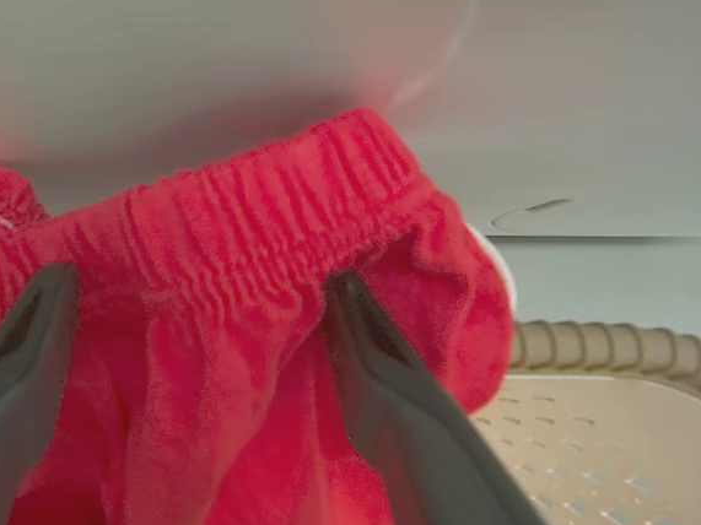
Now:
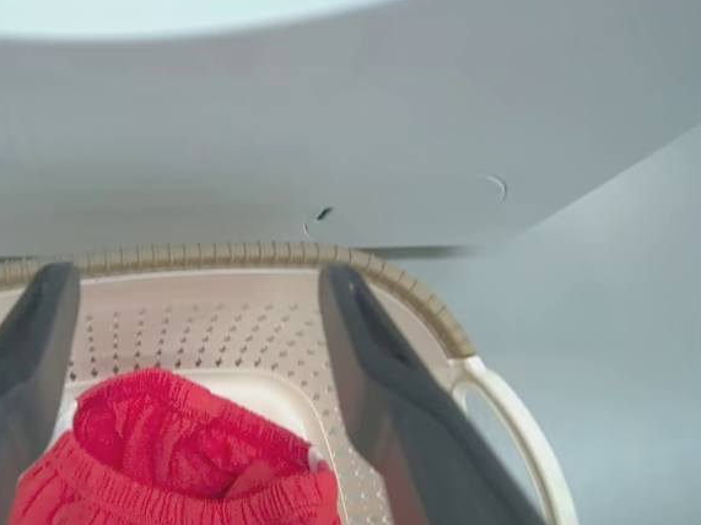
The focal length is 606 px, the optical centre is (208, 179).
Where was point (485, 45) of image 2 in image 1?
out of view
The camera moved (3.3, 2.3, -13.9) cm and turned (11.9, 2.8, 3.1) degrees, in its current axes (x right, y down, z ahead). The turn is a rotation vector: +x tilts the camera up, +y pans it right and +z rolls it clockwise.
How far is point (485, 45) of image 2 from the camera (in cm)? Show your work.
In image 1: out of view, so can't triangulate
Depth ≈ 18.9 cm
